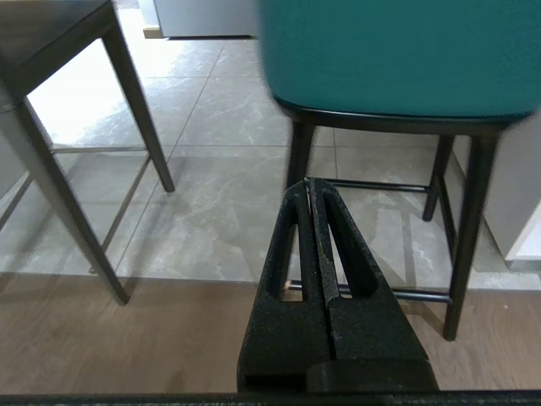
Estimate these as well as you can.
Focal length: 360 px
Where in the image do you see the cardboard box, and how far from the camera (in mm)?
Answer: This photo doesn't show any cardboard box.
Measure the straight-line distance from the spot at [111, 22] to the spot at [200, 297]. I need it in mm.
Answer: 648 millimetres
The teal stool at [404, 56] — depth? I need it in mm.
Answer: Depth: 368 millimetres.
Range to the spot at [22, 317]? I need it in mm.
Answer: Maybe 877 millimetres.
